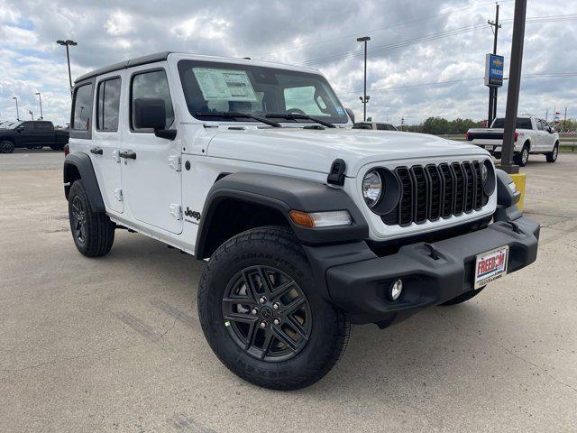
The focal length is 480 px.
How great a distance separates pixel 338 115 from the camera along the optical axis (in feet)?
13.9

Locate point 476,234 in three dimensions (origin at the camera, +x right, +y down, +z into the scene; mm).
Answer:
(1120, 105, 2854)

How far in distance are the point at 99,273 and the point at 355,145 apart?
3.15 m

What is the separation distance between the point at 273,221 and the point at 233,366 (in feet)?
2.81

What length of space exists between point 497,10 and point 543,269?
33.3 metres

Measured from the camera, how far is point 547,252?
212 inches

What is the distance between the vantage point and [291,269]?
7.70ft

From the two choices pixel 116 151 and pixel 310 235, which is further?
pixel 116 151

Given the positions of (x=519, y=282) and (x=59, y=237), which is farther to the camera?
(x=59, y=237)

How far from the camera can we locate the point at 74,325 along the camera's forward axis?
344 centimetres

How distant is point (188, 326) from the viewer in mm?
3430

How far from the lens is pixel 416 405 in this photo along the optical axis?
2.50 m

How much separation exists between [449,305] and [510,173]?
4417mm

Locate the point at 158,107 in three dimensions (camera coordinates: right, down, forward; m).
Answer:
(-0.85, -0.71, 3.12)

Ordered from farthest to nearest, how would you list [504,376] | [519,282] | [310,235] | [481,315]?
[519,282] > [481,315] > [504,376] > [310,235]

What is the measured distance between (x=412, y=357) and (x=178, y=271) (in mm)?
2559

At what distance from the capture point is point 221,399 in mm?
2539

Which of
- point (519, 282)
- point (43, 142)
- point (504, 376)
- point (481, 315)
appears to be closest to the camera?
point (504, 376)

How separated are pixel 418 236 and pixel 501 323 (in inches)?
54.3

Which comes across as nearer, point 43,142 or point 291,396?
point 291,396

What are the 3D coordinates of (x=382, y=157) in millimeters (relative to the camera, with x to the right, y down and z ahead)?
(479, -300, 2434)

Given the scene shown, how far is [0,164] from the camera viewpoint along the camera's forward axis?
1775 cm

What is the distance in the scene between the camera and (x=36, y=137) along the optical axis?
25.0 metres
